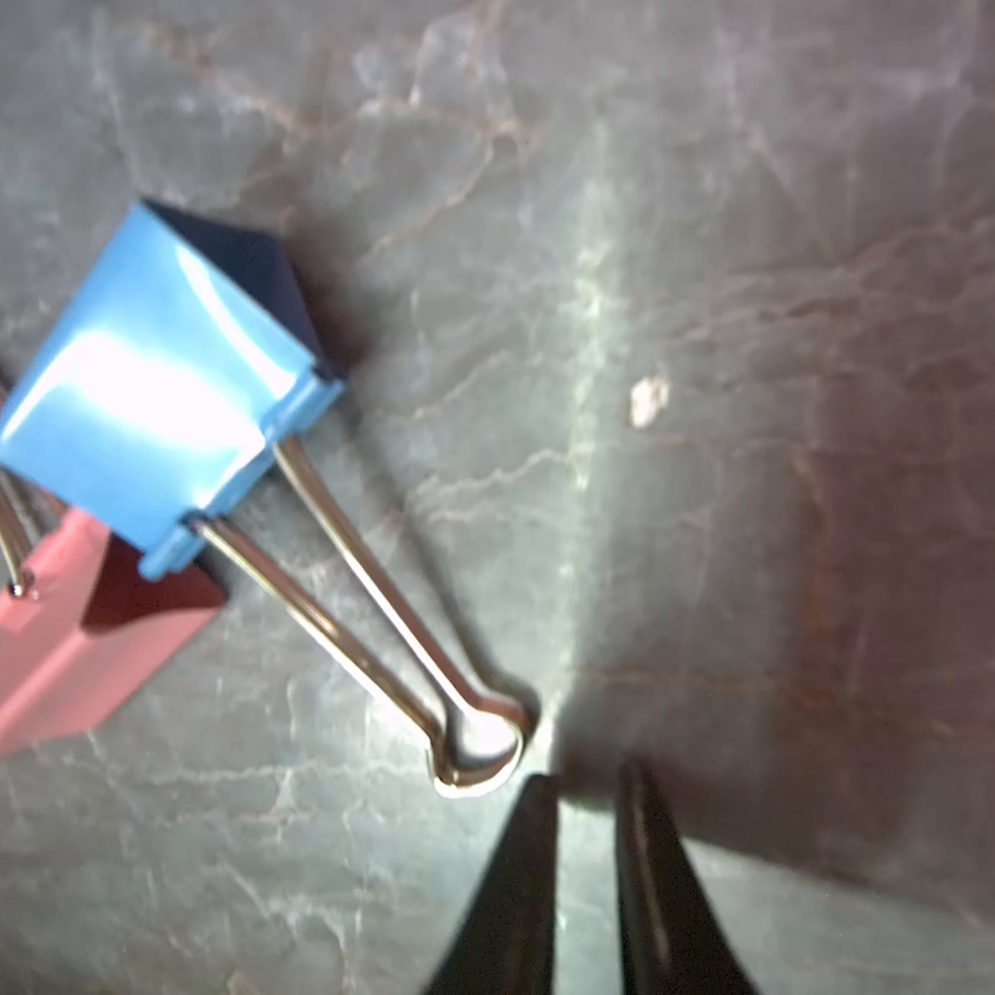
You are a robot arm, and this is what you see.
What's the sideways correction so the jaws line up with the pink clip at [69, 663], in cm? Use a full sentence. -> Relative to the jaws, the side-to-side position of the pink clip at [69, 663] is 9.0 centimetres to the left.
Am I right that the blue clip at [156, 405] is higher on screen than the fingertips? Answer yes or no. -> Yes.
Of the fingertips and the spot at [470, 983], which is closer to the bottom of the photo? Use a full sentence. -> The spot at [470, 983] is closer to the bottom edge than the fingertips.
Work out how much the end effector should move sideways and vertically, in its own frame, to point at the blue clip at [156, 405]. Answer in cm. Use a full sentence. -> Aligning the claw with the blue clip at [156, 405] in the end effector's frame takes 6.7 centimetres to the left and 6.0 centimetres up.
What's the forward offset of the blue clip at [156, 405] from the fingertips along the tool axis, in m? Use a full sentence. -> For the fingertips to be even with the blue clip at [156, 405], the arm must advance 0.021 metres.
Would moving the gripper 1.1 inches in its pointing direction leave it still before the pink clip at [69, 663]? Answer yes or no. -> No.
